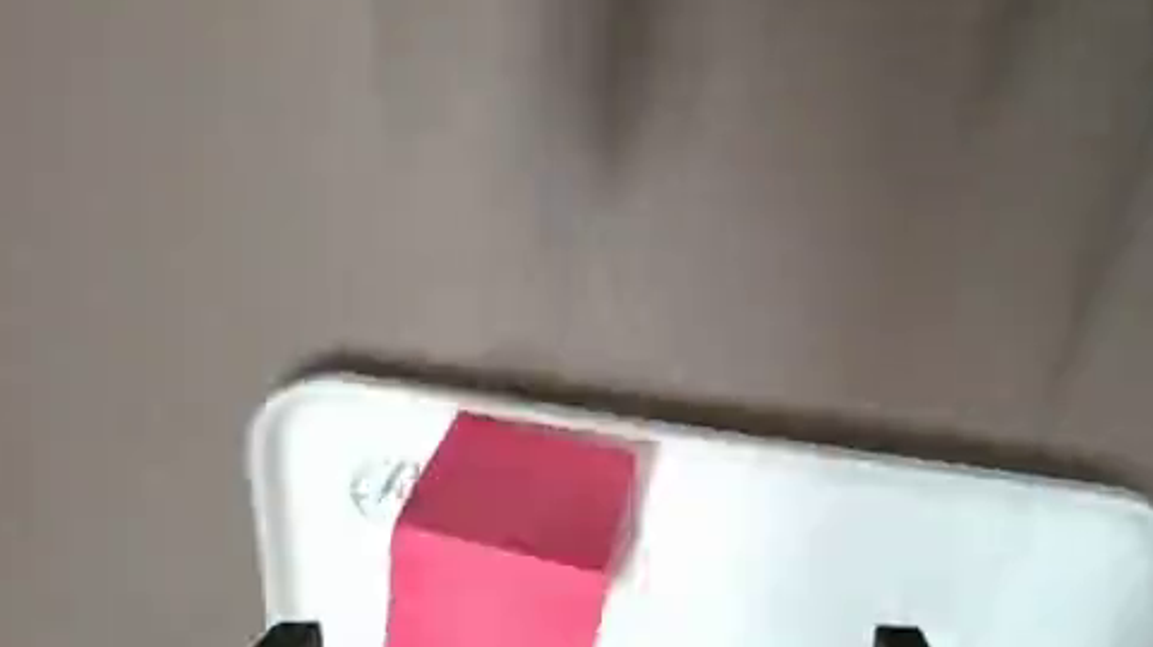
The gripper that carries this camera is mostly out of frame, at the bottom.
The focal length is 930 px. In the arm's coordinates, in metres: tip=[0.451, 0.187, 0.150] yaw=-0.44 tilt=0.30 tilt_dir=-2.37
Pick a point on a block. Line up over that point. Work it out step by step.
Block: pixel (514, 561)
Where the gripper would land: (686, 313)
Gap right in the image ≈ -0.045 m
Gap up in the image ≈ -0.055 m
Image right, in the arm's axes = (cos(yaw), sin(yaw)) = (cos(-0.44), sin(-0.44)) = (0.905, -0.426)
Image up, in the arm's axes = (-sin(yaw), cos(yaw)) = (0.426, 0.905)
Move = gap right × image right + gap up × image up = -0.045 × (0.905, -0.426) + (-0.055) × (0.426, 0.905) = (-0.064, -0.031) m
Goal = tip + move = (0.451, 0.187) + (-0.064, -0.031) = (0.387, 0.156) m
Length of the move = √((-0.064)² + (-0.031)²) = 0.071 m
Already lined up (within 0.02 m)? 0.071 ≥ 0.02, so no
